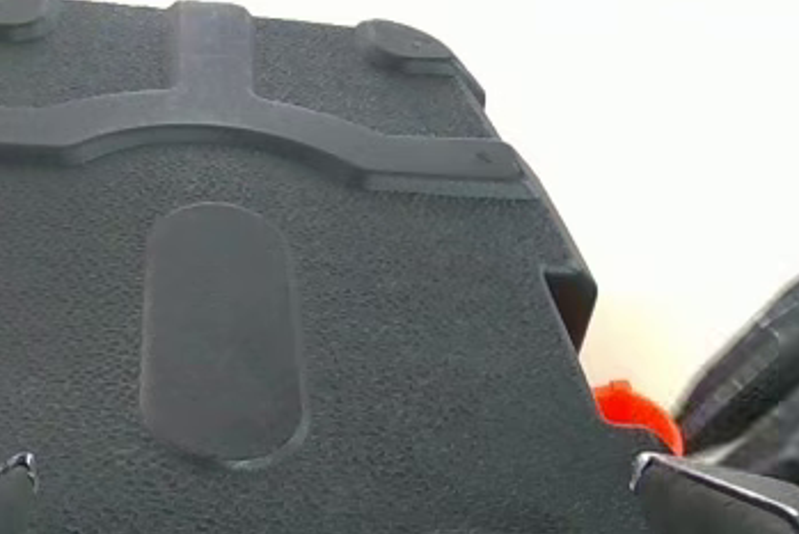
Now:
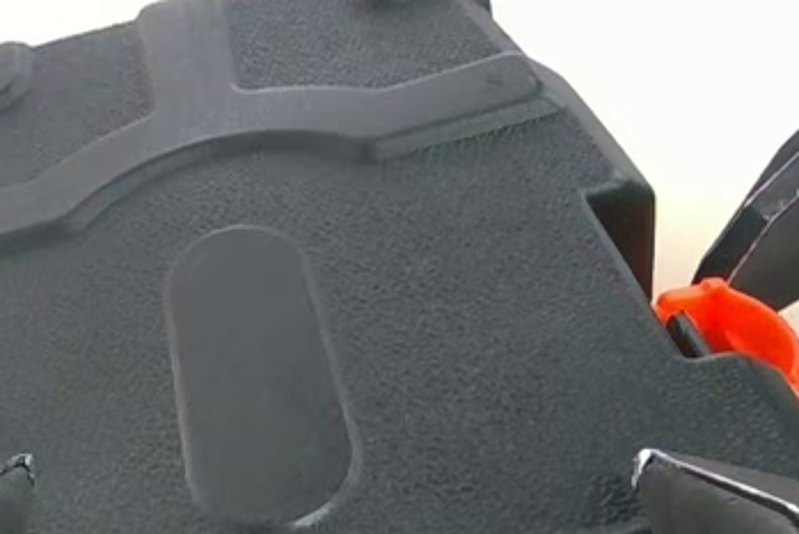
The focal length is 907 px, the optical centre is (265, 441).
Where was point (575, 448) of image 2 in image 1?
[501, 466]
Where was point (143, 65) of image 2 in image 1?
[166, 47]
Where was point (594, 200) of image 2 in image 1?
[550, 276]
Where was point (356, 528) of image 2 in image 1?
[293, 482]
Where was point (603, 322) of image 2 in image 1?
[540, 373]
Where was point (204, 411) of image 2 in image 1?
[169, 348]
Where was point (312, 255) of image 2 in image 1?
[294, 248]
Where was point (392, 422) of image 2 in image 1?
[342, 404]
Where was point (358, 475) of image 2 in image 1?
[303, 439]
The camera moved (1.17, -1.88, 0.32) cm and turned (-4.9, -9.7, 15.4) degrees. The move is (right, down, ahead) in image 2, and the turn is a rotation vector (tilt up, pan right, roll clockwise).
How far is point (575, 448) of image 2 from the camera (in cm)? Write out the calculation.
Same point in image 1: (501, 466)
Lens distortion: small
With the camera's turn undone = (501, 466) rotated by (4.9, 9.7, -15.4) degrees = (661, 299)
Shift in y = 299 − 448 = -149 px
Pixels from centre = 299 − 441 = -142 px
Depth = (focal length × move down − pixels from centre × move ahead) ÷ shift = (907 × (-1.88) − (-142) × 0.32) ÷ (-149) = (-1705.16 − (-45.44)) ÷ (-149) = -1659.72 ÷ (-149) = 11.1 cm
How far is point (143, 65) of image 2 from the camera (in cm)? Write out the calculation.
Same point in image 1: (166, 47)
Lens distortion: small
With the camera's turn undone = (166, 47) rotated by (4.9, 9.7, -15.4) degrees = (203, -20)
Shift in y = -20 − 65 = -85 px
Pixels from centre = -20 − 441 = -461 px
Depth = (focal length × move down − pixels from centre × move ahead) ÷ shift = (907 × (-1.88) − (-461) × 0.32) ÷ (-85) = (-1705.16 − (-147.52)) ÷ (-85) = -1557.64 ÷ (-85) = 18.3 cm
